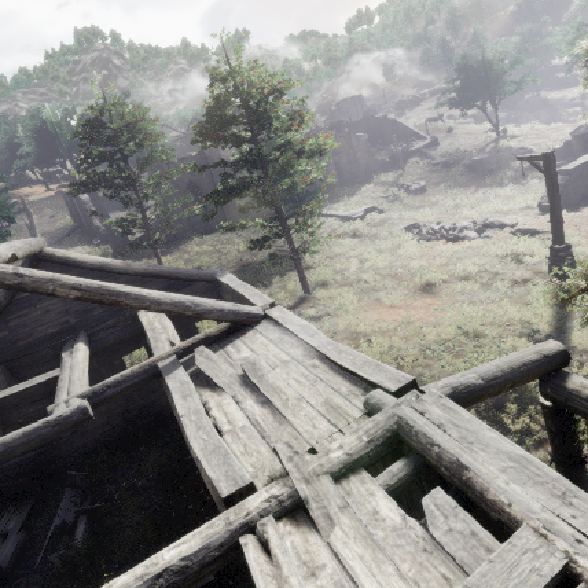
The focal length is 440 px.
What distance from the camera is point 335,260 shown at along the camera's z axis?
79.5ft

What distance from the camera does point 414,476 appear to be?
16.7ft

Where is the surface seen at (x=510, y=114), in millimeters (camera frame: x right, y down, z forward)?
(36371, -30478, 73888)

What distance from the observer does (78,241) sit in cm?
3996

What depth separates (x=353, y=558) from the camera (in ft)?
14.1

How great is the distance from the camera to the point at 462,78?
45205 mm

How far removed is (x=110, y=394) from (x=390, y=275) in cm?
1478

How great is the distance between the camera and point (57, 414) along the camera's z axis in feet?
26.5

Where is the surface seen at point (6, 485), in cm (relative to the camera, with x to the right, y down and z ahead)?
(-775, 510, 1186)

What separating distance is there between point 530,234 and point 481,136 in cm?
3136

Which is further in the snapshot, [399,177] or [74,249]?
[399,177]

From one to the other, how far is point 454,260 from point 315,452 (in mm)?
16923

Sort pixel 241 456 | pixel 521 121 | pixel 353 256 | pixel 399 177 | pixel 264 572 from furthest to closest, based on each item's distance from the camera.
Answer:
pixel 521 121
pixel 399 177
pixel 353 256
pixel 241 456
pixel 264 572

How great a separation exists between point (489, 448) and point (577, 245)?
1897 centimetres

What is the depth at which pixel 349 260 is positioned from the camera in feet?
77.4

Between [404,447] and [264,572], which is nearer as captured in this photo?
[264,572]

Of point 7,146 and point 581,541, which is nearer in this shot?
point 581,541

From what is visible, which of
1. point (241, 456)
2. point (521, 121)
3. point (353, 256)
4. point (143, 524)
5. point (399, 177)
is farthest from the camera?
point (521, 121)

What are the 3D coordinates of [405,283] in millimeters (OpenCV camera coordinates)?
(4893, -531, 19635)

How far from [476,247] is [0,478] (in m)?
20.7

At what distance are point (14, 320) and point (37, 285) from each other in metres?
5.23

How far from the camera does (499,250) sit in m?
20.5

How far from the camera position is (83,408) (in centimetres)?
815
